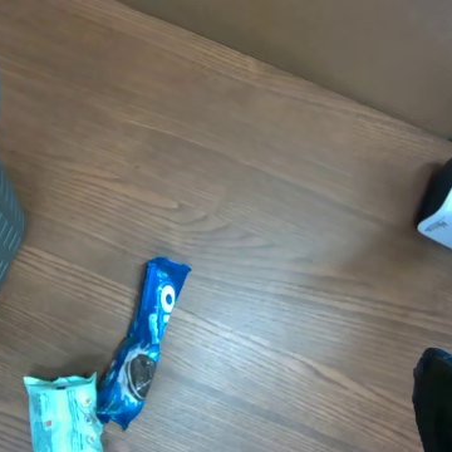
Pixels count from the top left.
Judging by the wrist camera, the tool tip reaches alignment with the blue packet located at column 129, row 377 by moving down.
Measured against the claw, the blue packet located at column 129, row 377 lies left.
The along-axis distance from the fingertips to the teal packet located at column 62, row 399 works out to 222 millimetres.
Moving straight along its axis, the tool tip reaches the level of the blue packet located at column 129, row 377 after 246 millimetres.
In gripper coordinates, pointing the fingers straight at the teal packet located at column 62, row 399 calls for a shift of 135 millimetres to the left and 266 millimetres down.
